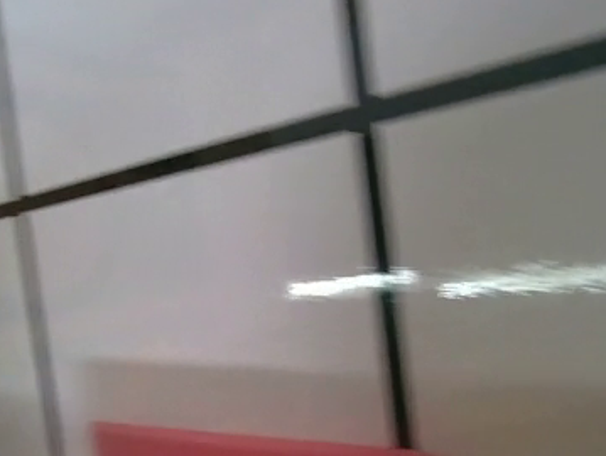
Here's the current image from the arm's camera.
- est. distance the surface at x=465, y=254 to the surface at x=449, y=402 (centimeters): 2.2
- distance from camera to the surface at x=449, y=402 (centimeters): 9.6
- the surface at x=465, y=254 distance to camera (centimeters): 9.4
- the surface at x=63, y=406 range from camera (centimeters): 15.7
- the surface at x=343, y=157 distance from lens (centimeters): 10.5
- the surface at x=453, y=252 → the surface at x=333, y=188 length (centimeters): 2.2
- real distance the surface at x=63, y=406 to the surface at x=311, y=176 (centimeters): 9.3
